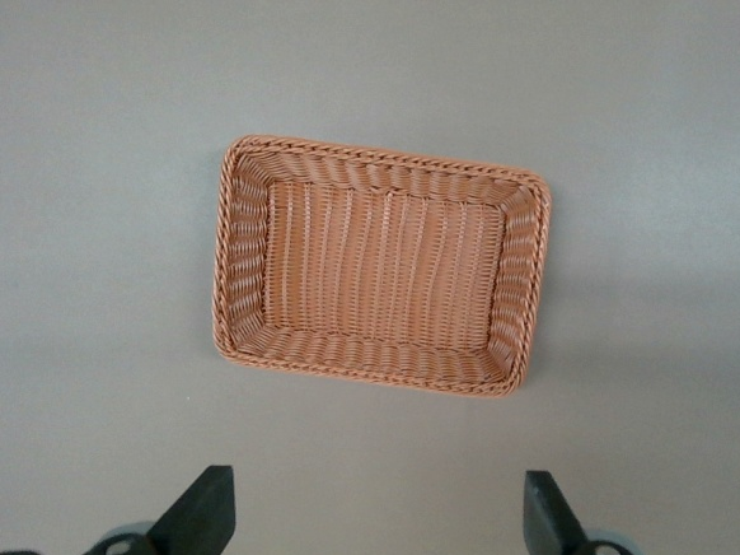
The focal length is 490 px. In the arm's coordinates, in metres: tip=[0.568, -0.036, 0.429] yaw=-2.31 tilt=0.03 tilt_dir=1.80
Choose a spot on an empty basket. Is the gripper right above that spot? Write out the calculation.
Empty basket: at (242, 255)
Where the gripper would land: (409, 321)
Gap right in the image ≈ -0.184 m
Gap up in the image ≈ 0.082 m
Image right, in the arm's axes = (cos(yaw), sin(yaw)) = (cos(-2.31), sin(-2.31)) = (-0.674, -0.739)
Image up, in the arm's axes = (-sin(yaw), cos(yaw)) = (0.739, -0.674)
Move = gap right × image right + gap up × image up = -0.184 × (-0.674, -0.739) + 0.082 × (0.739, -0.674) = (0.185, 0.081) m
New position = tip + move = (0.568, -0.036) + (0.185, 0.081) = (0.753, 0.045) m
Distance to move = √(0.185² + 0.081²) = 0.202 m
Lined up (within 0.02 m)? 0.202 ≥ 0.02, so no
